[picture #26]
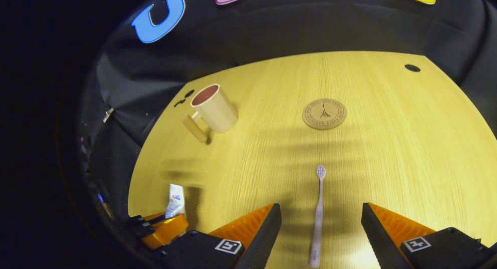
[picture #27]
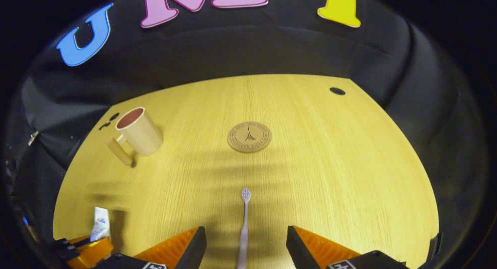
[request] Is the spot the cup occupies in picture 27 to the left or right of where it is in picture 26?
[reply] left
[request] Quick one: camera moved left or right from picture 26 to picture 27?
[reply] right
